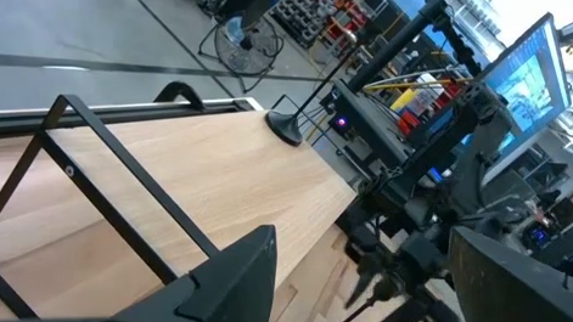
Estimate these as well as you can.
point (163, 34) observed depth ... 2.76 meters
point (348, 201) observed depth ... 0.56 meters
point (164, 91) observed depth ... 0.72 meters
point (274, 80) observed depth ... 3.44 meters
